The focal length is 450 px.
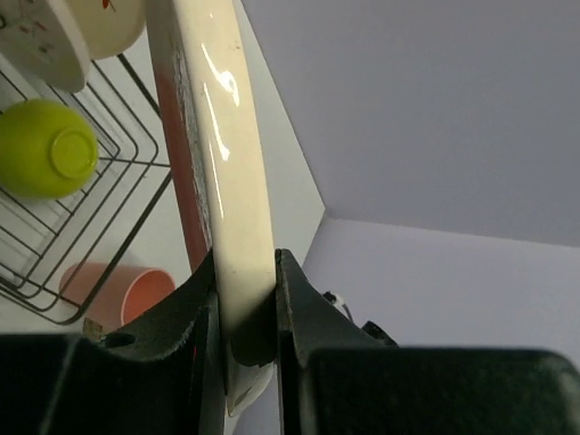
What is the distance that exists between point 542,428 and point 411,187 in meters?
1.041

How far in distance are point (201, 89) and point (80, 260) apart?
545 mm

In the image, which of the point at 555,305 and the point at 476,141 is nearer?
the point at 476,141

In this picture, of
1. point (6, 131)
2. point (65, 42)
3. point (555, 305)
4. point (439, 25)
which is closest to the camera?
point (65, 42)

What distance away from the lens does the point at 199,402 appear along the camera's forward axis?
7.2 cm

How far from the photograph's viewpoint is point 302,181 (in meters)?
1.105

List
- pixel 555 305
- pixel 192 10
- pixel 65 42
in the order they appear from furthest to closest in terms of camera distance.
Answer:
pixel 555 305
pixel 65 42
pixel 192 10

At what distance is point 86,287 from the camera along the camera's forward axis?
521mm

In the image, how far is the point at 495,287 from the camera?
1009 mm

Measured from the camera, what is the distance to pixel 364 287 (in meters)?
1.111

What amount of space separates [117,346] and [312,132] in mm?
969

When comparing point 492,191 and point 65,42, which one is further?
point 492,191

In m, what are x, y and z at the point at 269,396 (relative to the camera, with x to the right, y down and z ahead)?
(-0.047, 0.405, 1.018)

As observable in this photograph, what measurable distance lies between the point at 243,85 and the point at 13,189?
44.9 centimetres

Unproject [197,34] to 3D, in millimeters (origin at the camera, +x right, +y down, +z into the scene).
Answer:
(-19, -39, 92)

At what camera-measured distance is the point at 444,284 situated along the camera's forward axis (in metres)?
1.051

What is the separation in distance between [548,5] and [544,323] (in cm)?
62.4

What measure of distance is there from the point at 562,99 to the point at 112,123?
69.4 cm

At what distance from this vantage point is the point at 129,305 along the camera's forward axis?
0.561 metres

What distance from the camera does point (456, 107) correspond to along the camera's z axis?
81.3cm

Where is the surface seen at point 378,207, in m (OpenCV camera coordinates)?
(0.226, -0.025, 1.148)

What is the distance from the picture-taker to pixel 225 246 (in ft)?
0.318

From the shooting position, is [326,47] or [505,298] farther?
[505,298]
